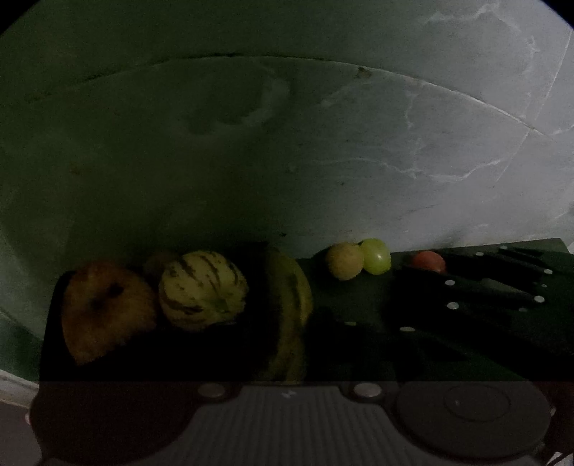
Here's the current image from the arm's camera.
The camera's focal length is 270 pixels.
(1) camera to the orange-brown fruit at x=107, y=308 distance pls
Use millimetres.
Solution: 107 millimetres
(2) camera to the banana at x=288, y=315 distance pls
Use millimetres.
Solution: 134 millimetres
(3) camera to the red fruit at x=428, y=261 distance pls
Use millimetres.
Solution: 172 millimetres
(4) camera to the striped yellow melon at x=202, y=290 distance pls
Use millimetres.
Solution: 127 millimetres
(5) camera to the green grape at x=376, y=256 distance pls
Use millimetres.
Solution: 188 millimetres
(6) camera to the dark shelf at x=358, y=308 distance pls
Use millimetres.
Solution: 176 millimetres
